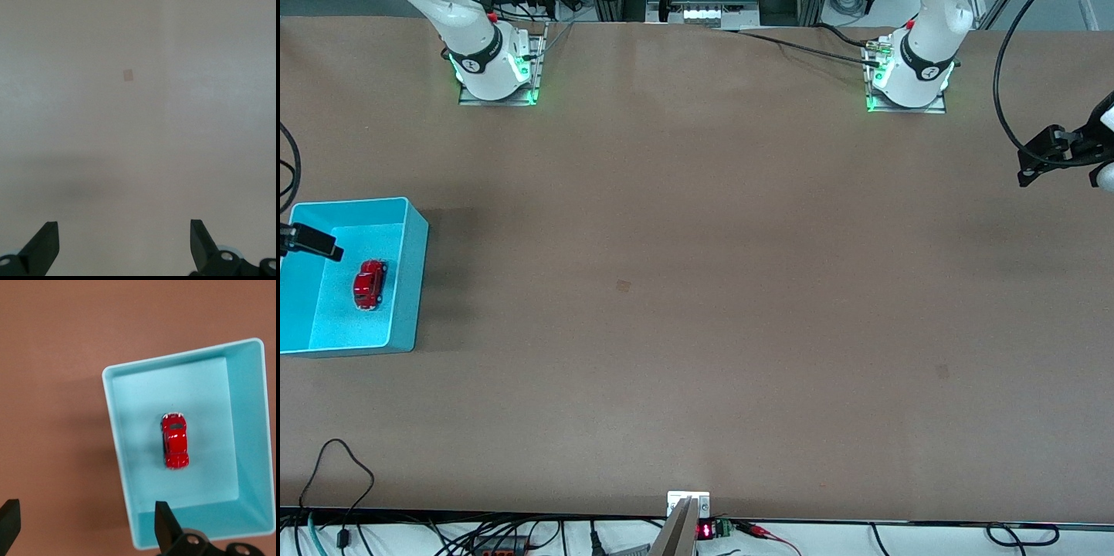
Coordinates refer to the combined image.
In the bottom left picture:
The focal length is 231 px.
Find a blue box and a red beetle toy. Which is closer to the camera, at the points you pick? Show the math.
Blue box: at (180, 356), depth ≈ 35.7 cm
Red beetle toy: at (174, 441), depth ≈ 42.4 cm
Depths: 35.7 < 42.4
Closer: blue box
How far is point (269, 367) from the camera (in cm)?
42.5
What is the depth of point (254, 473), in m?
0.408
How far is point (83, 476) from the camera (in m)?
0.483
